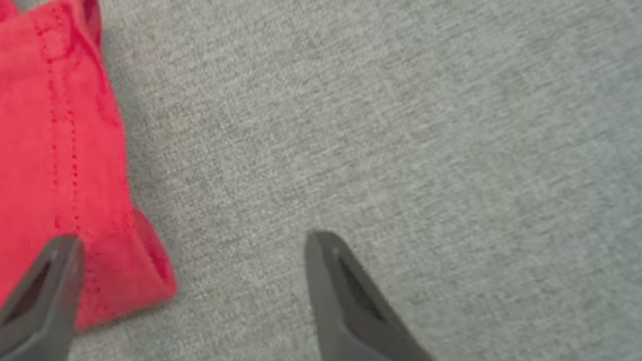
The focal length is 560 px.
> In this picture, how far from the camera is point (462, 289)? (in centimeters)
The camera sees point (462, 289) at a depth of 12.5cm.
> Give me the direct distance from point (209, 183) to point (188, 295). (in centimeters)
The Euclidean distance from point (209, 183) to point (188, 295) measures 2.6cm.
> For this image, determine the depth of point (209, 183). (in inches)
From where the picture was taken, point (209, 183) is about 5.0in away.
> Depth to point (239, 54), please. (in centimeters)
The camera sees point (239, 54) at a depth of 13.8cm.
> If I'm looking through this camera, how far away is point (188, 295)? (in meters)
Point (188, 295) appears at a camera distance of 0.121m.
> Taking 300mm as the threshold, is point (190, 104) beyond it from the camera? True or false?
false
